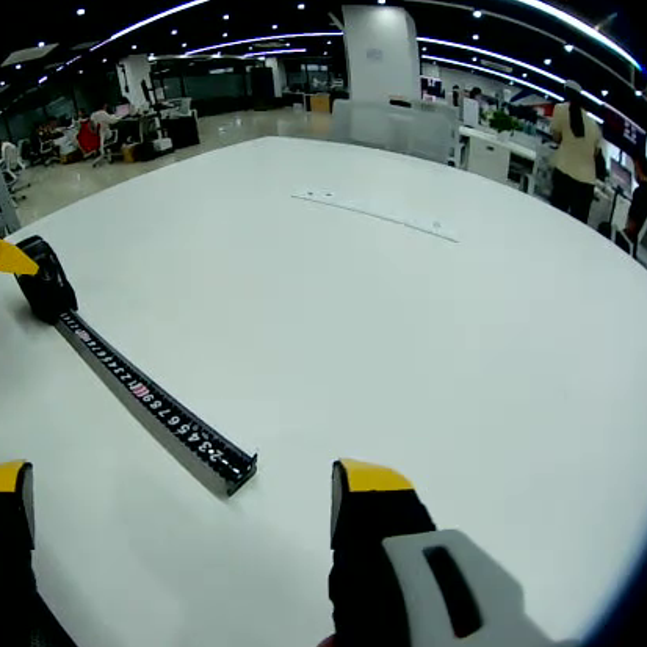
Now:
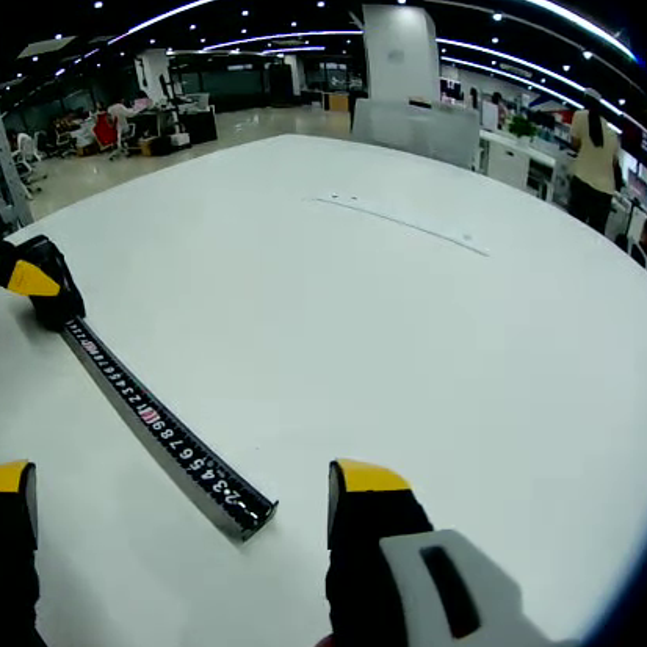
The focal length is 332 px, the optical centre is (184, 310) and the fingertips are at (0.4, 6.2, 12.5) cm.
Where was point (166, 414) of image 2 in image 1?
[155, 388]
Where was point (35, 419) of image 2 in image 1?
[34, 402]
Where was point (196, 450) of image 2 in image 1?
[192, 425]
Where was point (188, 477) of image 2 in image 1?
[186, 449]
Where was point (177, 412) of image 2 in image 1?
[168, 390]
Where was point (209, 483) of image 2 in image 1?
[206, 453]
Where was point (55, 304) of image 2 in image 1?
[50, 297]
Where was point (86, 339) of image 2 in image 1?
[80, 328]
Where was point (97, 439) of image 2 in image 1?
[96, 430]
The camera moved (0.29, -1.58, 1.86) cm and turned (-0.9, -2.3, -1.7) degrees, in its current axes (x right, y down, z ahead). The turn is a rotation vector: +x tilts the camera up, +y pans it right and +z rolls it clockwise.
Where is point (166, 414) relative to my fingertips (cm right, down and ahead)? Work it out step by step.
Match in image 1: (155, 388)
Lens distortion: small
With the camera's turn undone = (155, 388) rotated by (0.9, 2.3, 1.7) degrees = (166, 382)
Disparity in y = 382 - 414 = -32 px
Pixels from centre = 382 - 310 = 72 px
Depth = (focal length * move down - pixels from centre * move ahead) / disparity = (332 * (-1.58) - 72 * 1.86) / (-32) = (-524.56 - 133.92) / (-32) = -658.48 / (-32) = 20.6 cm
Right of the camera ≈ -1.1 cm
Down from the camera ≈ 6.7 cm
Offset = (right, down, depth) - fingertips = (-1.1, 6.7, 20.6) - (0.4, 6.2, 12.5) = (-1.5, 0.5, 8.1) cm
Would closing now pinch that exact spot? no
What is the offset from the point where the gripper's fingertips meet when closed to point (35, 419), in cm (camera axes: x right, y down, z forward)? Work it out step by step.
Match in image 1: (34, 402)
Lens distortion: too large to triangulate
Depth ≈ 23.7 cm
Right of the camera ≈ -12.0 cm
Down from the camera ≈ 8.7 cm
Offset = (right, down, depth) - fingertips = (-12.0, 8.7, 23.7) - (0.4, 6.2, 12.5) = (-12.4, 2.5, 11.2) cm
Would closing now pinch that exact spot? no
